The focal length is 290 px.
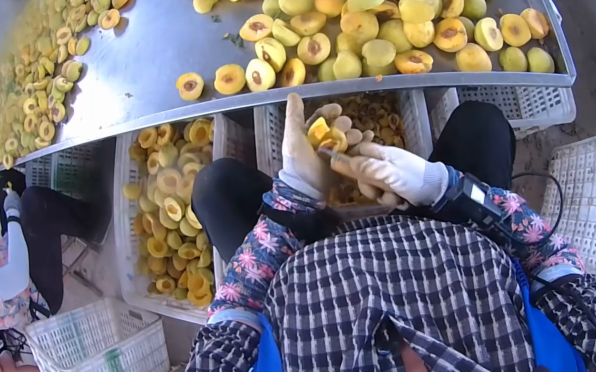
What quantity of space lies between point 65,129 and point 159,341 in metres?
0.825

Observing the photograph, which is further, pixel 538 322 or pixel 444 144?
pixel 444 144

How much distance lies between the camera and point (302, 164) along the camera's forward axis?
0.373m

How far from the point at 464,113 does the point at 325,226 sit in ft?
1.024

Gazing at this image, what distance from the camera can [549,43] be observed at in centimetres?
34.9

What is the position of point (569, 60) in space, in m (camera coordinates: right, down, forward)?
(0.477, -0.221, 0.313)

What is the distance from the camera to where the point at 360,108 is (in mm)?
742

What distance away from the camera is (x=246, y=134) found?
0.763 metres

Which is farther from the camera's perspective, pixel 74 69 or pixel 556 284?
pixel 74 69

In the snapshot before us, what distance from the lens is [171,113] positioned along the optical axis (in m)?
0.479

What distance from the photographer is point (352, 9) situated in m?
0.391

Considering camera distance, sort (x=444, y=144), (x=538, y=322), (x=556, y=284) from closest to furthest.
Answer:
(x=538, y=322), (x=556, y=284), (x=444, y=144)

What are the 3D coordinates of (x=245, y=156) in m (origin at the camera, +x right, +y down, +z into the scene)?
(-0.142, -0.079, 0.776)

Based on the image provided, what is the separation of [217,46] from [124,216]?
1.791 feet

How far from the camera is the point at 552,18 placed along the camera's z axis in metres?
0.312

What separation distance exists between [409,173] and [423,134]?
0.880 ft

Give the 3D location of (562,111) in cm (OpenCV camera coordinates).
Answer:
(63.5, -17.5, 47.2)

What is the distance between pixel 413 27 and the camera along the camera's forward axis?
0.384 m

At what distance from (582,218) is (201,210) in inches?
33.20

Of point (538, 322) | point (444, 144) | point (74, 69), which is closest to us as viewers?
point (538, 322)

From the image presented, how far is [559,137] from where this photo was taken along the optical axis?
2.148 ft

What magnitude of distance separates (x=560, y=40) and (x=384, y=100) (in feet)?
1.695
